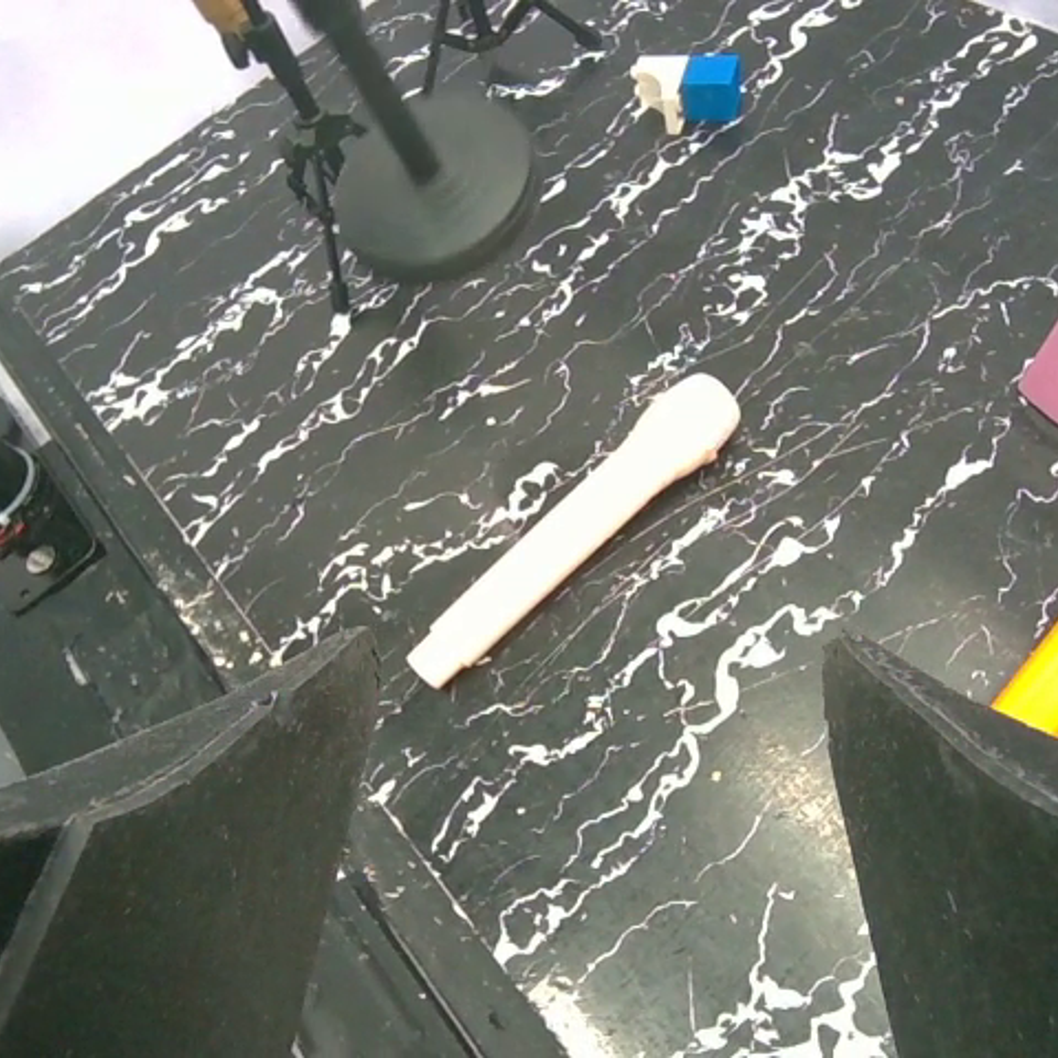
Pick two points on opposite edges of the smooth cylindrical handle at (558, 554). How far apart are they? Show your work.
True span: about 23.1 cm
Edges: (430, 683), (725, 388)
Span in the image = sqrt((725 - 430)^2 + (683 - 388)^2) = 417 px
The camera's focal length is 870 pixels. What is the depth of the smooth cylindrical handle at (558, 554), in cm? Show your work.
Depth = focal length * true span / span in the image = 870 * 23.1 / 417 = 48.2 cm
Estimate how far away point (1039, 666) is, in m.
0.402
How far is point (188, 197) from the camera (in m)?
0.734
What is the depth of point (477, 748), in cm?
46.5
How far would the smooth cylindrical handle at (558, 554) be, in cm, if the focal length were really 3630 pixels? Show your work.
Depth = focal length * true span / span in the image = 3630 * 23.1 / 417 = 201.1 cm
